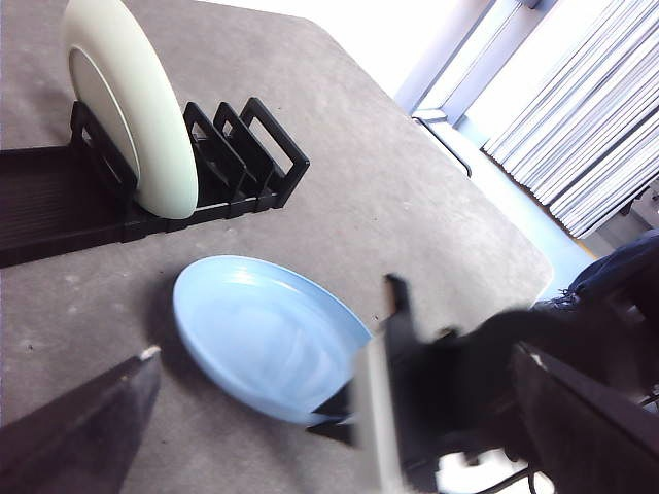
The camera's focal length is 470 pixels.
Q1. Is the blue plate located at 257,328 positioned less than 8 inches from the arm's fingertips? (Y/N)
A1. N

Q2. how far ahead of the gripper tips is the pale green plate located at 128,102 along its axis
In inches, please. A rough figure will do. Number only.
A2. 10

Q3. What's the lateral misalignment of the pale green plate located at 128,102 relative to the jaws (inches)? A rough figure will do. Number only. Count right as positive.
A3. -6

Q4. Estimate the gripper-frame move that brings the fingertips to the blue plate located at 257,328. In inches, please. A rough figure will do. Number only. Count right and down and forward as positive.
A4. (-3, 6, 11)

